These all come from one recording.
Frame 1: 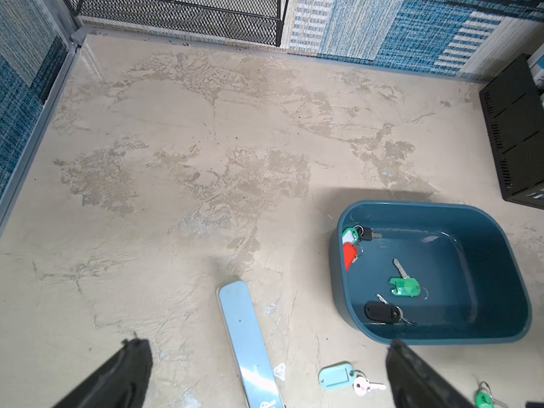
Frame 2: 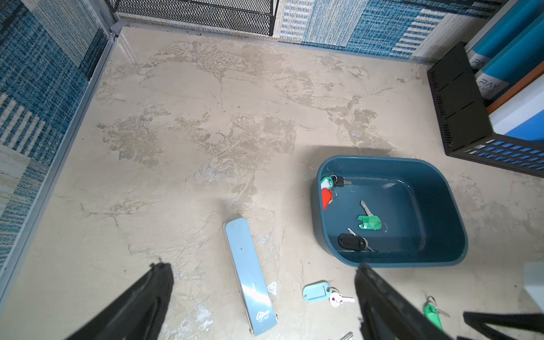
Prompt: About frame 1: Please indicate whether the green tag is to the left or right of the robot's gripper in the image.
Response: right

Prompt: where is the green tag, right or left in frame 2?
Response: right

